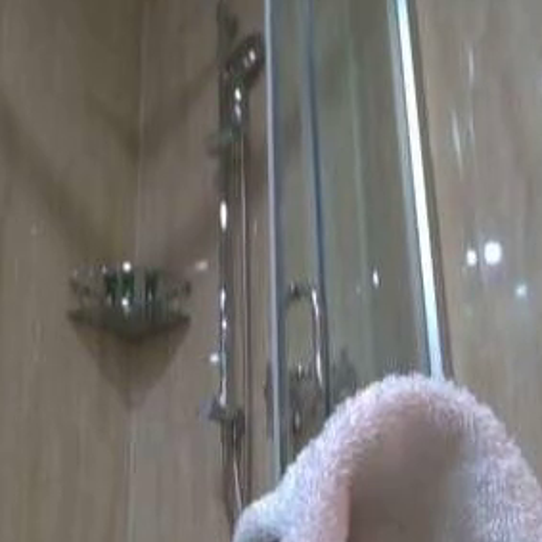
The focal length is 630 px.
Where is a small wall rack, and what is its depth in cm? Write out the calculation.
Location: (129, 295)
Opposite edges: (73, 300), (188, 300)
Size in pixels = 188 - 73 = 115 px
Actual size: about 29.2 cm
Depth = focal length * actual size / size in pixels = 630 * 29.2 / 115 = 160.0 cm
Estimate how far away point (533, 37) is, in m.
1.19
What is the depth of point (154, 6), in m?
1.99
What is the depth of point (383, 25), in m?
1.35
